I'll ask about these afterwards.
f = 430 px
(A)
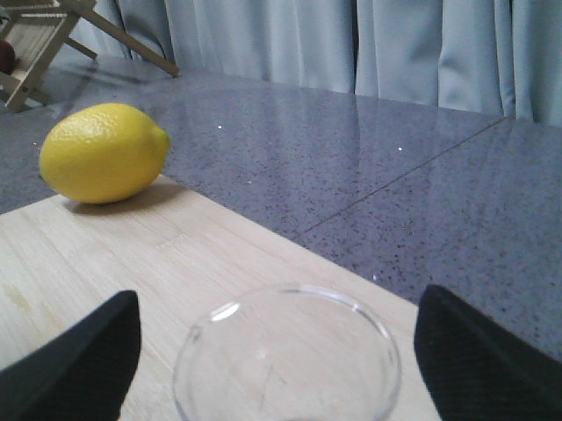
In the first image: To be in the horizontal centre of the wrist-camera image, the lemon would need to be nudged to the right.
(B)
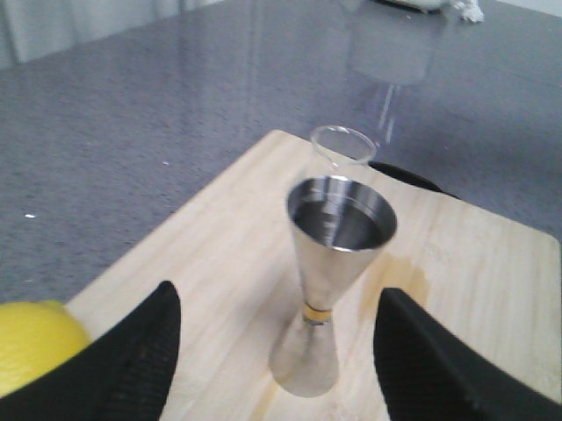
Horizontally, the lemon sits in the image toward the left.
